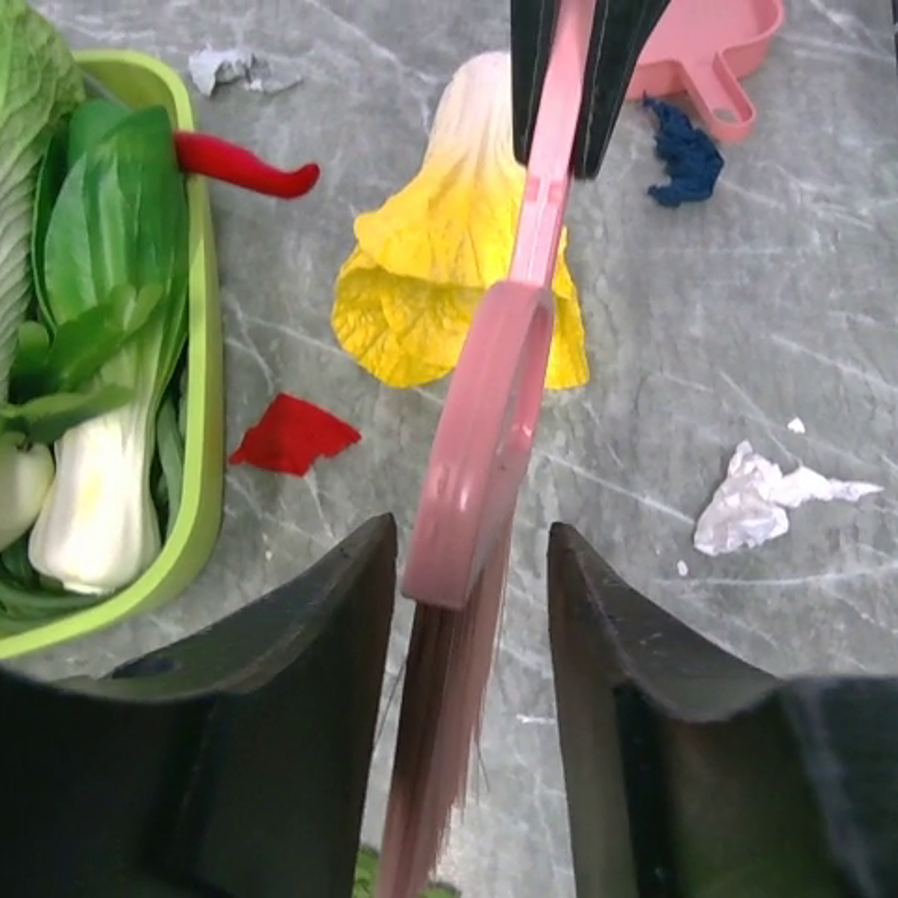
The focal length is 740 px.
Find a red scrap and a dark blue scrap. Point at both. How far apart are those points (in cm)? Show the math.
Red scrap: pixel (298, 434), depth: about 42.9 cm
Dark blue scrap: pixel (693, 158), depth: about 46.0 cm
Offset in the image plane: about 29.8 cm
Depth offset = 46.0 - 42.9 = 3.1 cm
Total distance = sqrt(offset in the image plane^2 + depth offset^2) = sqrt(29.8^2 + 3.1^2) = 30.0 cm
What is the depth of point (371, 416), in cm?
43.3
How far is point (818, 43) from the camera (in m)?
0.506
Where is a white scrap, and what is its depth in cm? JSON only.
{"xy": [747, 513], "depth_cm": 38.0}
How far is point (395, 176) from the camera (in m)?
0.491
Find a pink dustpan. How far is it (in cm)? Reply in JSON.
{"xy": [709, 45], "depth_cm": 50.9}
